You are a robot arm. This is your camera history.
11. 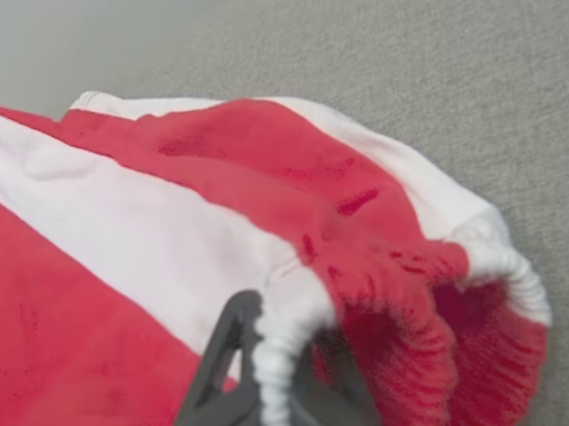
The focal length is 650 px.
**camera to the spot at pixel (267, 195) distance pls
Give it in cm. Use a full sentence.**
Seen from the camera, the spot at pixel (267, 195) lies at a depth of 15 cm.

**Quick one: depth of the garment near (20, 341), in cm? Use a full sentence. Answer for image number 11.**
From the lens, the garment near (20, 341) is about 18 cm away.

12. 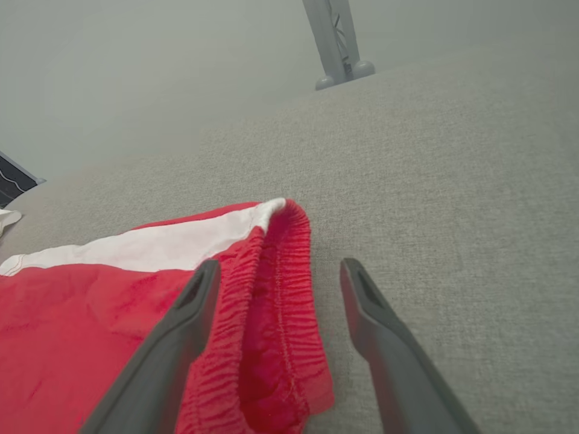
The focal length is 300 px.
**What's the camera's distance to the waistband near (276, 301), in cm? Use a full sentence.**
The distance between the lens and the waistband near (276, 301) is 13 cm.

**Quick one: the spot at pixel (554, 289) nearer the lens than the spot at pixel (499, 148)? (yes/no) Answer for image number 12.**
Yes.

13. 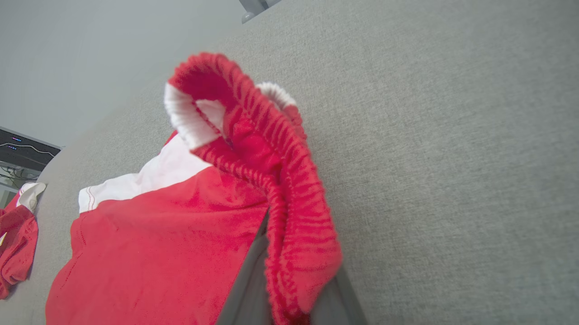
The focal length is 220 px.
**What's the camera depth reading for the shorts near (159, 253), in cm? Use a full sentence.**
The shorts near (159, 253) appear at a camera distance of 17 cm.

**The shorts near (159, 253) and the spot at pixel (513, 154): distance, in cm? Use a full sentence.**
In the real scene, the shorts near (159, 253) and the spot at pixel (513, 154) are separated by 23 cm, point to point.

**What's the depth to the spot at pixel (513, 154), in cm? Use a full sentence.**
The camera is separated from the spot at pixel (513, 154) by 11 cm.

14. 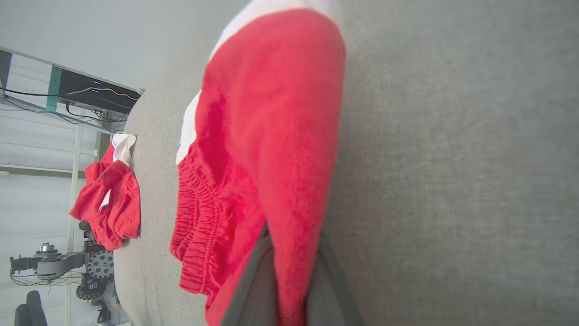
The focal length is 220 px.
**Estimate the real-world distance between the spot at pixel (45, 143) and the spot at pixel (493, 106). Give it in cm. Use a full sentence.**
The direct distance between the spot at pixel (45, 143) and the spot at pixel (493, 106) works out to 272 cm.

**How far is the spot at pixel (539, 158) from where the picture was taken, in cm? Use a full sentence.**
As far as I can tell, the spot at pixel (539, 158) is 8 cm from the camera.

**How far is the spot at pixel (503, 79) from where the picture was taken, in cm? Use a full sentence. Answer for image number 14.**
The estimated depth of the spot at pixel (503, 79) from the camera is 9 cm.

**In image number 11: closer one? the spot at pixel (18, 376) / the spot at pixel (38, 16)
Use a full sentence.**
Of the spot at pixel (18, 376) and the spot at pixel (38, 16), the camera is closer to the spot at pixel (18, 376).

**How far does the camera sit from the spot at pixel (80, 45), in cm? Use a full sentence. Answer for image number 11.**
The depth of the spot at pixel (80, 45) is 76 cm.

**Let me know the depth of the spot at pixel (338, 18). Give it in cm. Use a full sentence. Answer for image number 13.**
The camera sees the spot at pixel (338, 18) at a depth of 20 cm.

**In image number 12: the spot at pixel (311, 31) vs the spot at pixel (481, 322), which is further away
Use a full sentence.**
Looking at the spot at pixel (311, 31) and the spot at pixel (481, 322), the one further back is the spot at pixel (311, 31).

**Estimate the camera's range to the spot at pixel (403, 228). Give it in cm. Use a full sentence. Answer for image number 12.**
The range from the camera to the spot at pixel (403, 228) is 17 cm.

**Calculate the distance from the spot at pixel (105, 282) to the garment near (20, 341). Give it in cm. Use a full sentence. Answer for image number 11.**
The distance from the spot at pixel (105, 282) to the garment near (20, 341) is 3 cm.

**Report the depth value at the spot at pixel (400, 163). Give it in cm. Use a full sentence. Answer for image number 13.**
Measured from the camera, the spot at pixel (400, 163) is 13 cm away.

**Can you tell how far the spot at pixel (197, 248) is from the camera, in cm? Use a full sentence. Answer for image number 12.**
The spot at pixel (197, 248) is at a depth of 18 cm.

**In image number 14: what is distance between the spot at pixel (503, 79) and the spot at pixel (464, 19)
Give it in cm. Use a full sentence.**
The segment joining the spot at pixel (503, 79) and the spot at pixel (464, 19) has a length of 4 cm.

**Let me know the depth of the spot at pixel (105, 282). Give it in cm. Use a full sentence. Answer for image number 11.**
The range from the camera to the spot at pixel (105, 282) is 18 cm.

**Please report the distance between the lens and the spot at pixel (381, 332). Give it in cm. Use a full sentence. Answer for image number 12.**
The range from the camera to the spot at pixel (381, 332) is 7 cm.

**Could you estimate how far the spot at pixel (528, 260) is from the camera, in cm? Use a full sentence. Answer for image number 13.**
The spot at pixel (528, 260) lies at roughly 9 cm from the camera.

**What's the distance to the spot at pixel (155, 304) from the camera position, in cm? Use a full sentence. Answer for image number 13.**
The camera sees the spot at pixel (155, 304) at a depth of 15 cm.

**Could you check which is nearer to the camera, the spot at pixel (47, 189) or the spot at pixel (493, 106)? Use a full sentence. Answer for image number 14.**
When the spot at pixel (47, 189) and the spot at pixel (493, 106) are compared by distance to the camera, the closer is the spot at pixel (493, 106).

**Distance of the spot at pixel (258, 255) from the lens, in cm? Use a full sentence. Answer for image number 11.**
The estimated depth of the spot at pixel (258, 255) from the camera is 14 cm.

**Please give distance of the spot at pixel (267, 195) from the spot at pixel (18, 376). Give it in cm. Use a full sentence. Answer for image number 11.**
From the spot at pixel (267, 195) to the spot at pixel (18, 376) it is 9 cm.

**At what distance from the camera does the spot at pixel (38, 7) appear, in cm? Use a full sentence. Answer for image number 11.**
The z-distance from the camera to the spot at pixel (38, 7) is 72 cm.

